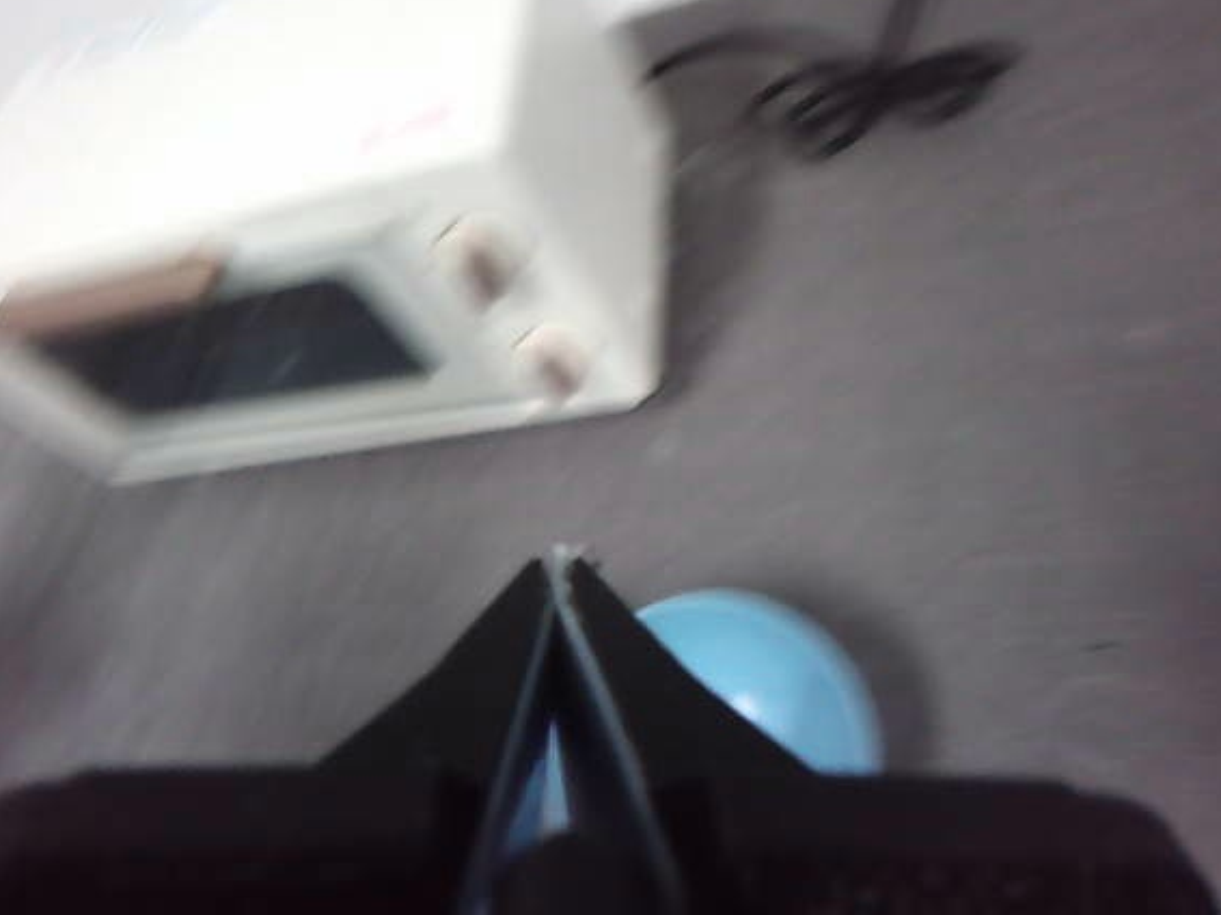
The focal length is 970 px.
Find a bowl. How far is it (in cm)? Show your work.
Position in the image: (771, 685)
Edge pixels: (681, 593), (882, 749)
Span in the image = √((882 - 681)² + (749 - 593)²) = 254 px
Real span ≈ 10.0 cm
Distance = focal length × real span / span in the image = 970 × 10.0 / 254 = 38.2 cm
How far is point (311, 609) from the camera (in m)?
0.531
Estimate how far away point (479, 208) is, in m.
0.389
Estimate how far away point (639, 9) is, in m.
0.756
